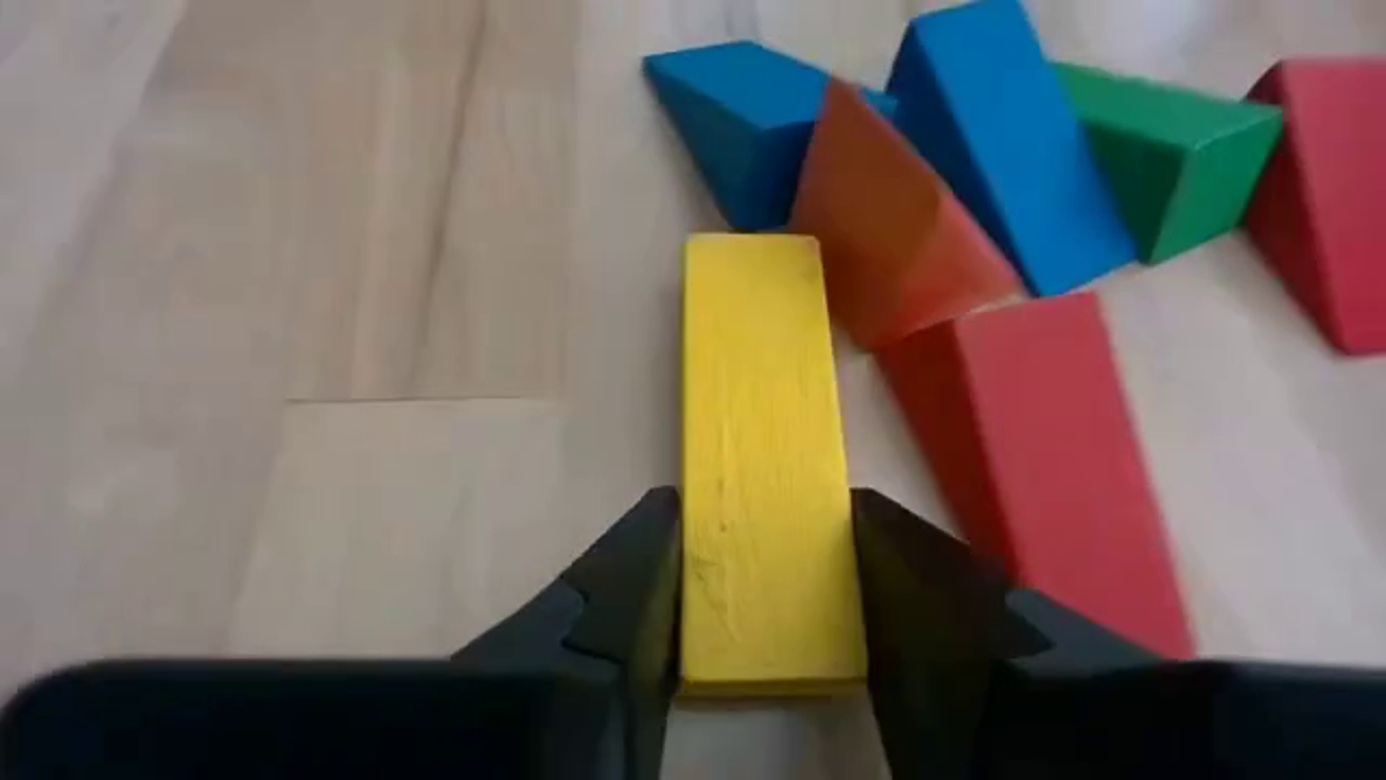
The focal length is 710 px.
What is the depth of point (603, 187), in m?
0.149
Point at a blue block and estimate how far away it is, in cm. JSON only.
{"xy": [984, 115], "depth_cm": 14.4}
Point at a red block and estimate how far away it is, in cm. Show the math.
Position in the image: (1003, 378)
Opposite edges: (957, 520), (1144, 466)
Size in pixels = √((1144 − 957)² + (520 − 466)²) = 195 px
True size ≈ 2.9 cm
Distance from the camera = focal length × true size / size in pixels = 710 × 2.9 / 195 = 10.6 cm
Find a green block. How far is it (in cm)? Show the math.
Position in the image: (1181, 139)
Opposite edges: (1102, 166), (1247, 102)
Size in pixels = √((1247 − 1102)² + (166 − 102)²) = 158 px
True size ≈ 3.2 cm
Distance from the camera = focal length × true size / size in pixels = 710 × 3.2 / 158 = 14.4 cm
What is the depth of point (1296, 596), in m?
0.114
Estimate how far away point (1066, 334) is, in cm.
11.0
